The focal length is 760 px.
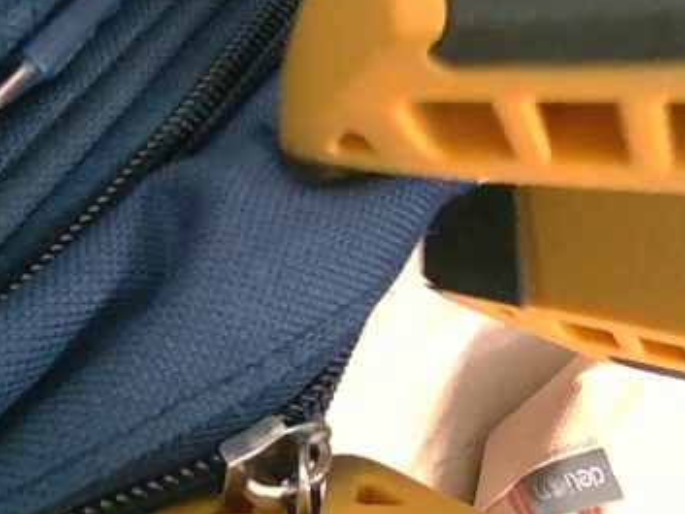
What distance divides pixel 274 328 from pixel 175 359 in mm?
11

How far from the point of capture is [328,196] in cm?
8.5

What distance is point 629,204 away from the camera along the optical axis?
0.403 feet

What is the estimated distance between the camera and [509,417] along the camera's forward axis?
0.202 metres

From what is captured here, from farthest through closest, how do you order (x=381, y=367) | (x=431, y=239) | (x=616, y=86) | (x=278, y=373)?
(x=381, y=367) > (x=431, y=239) > (x=278, y=373) > (x=616, y=86)

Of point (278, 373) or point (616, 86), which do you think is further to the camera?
point (278, 373)

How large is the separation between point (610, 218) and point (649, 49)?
0.074 metres

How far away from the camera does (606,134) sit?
0.067 m

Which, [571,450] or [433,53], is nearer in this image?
[433,53]

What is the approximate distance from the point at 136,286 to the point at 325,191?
0.94 inches

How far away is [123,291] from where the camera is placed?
0.274ft

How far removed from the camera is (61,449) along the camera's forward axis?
0.076m

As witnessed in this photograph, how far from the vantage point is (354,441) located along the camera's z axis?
0.577 ft

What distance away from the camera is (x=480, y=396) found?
20.2 cm

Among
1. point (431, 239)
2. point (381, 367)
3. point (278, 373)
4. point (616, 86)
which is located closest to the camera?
point (616, 86)

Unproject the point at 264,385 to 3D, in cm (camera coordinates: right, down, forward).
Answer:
(-0.8, 1.3, 7.8)

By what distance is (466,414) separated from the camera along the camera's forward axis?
0.648 ft

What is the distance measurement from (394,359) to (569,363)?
52mm

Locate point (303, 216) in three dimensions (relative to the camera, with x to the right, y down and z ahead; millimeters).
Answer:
(-4, -5, 84)

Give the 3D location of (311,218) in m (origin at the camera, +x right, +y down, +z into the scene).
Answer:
(-0.004, -0.004, 0.084)

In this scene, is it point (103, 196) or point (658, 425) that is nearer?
point (103, 196)

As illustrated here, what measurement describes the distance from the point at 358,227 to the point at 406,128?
0.58 inches

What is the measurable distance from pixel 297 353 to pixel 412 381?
0.114 meters
